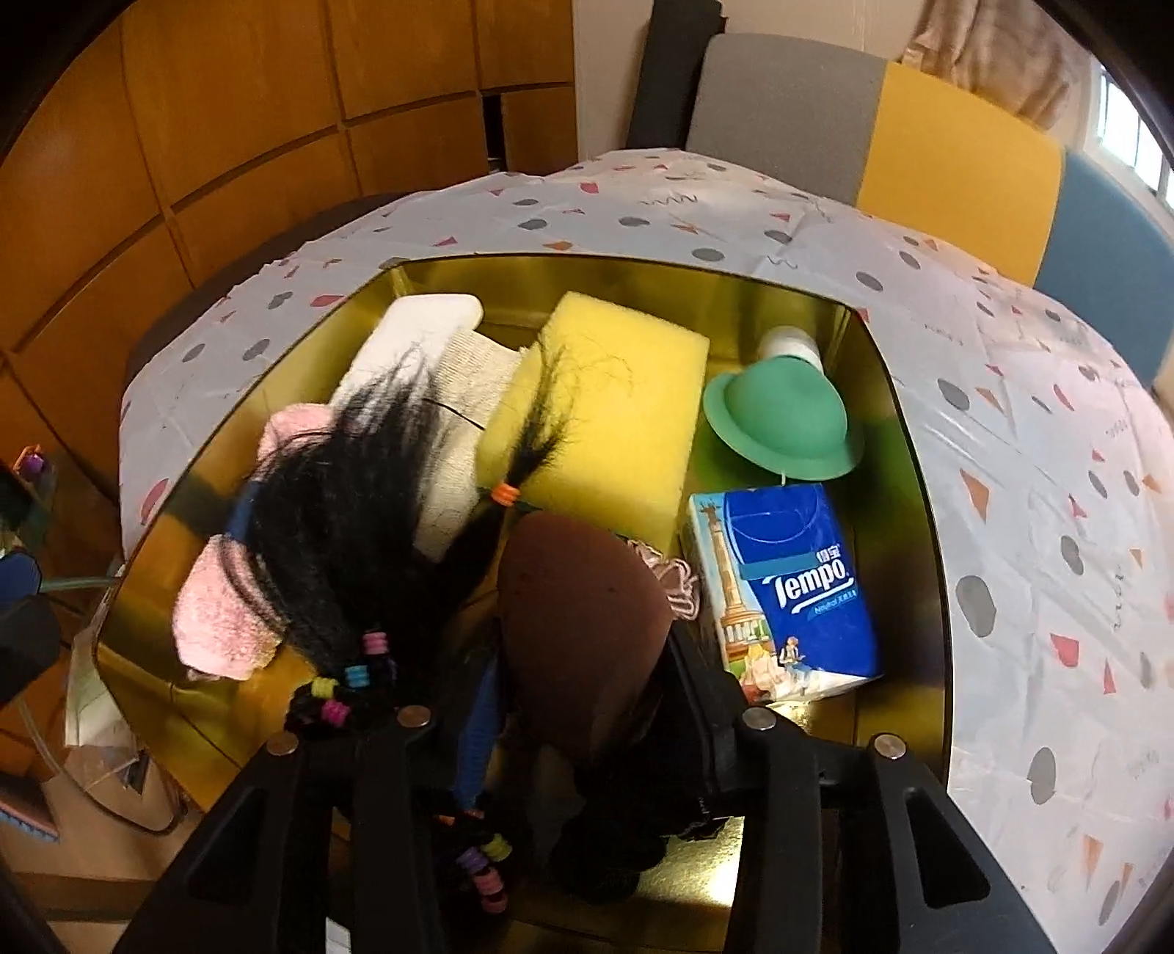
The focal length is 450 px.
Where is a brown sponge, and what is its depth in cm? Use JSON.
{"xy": [585, 610], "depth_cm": 9.8}
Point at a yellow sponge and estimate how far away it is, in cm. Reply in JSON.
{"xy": [629, 372], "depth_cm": 15.9}
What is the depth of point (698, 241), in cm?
34.3
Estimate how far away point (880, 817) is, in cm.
4.8
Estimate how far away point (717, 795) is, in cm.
6.3
